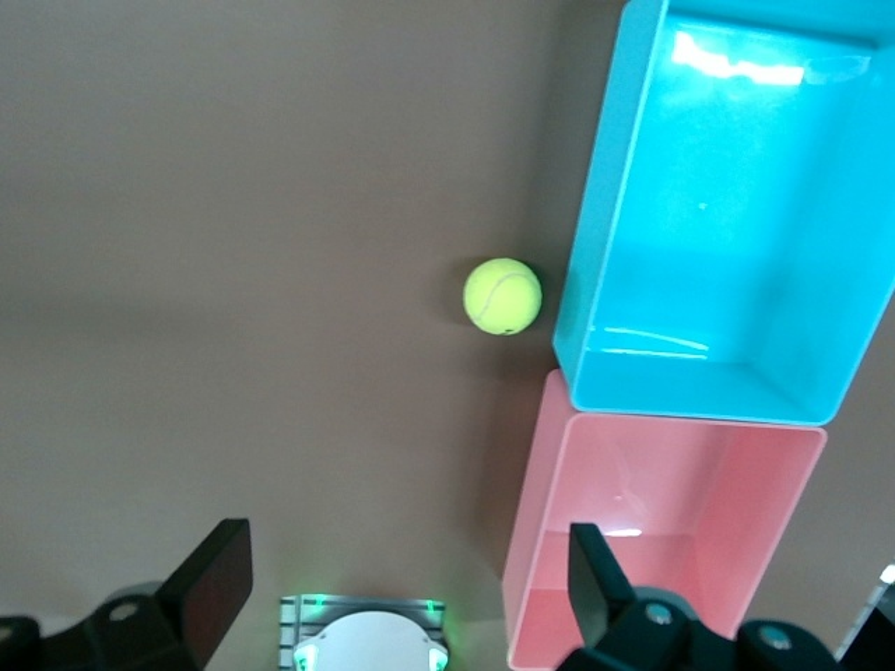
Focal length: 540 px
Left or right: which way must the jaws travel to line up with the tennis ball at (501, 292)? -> Right
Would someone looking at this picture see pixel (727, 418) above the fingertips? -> Yes
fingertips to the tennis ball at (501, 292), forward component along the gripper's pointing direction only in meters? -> About 0.288 meters
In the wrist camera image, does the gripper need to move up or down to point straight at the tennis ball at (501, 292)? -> Up
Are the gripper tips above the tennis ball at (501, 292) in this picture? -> No
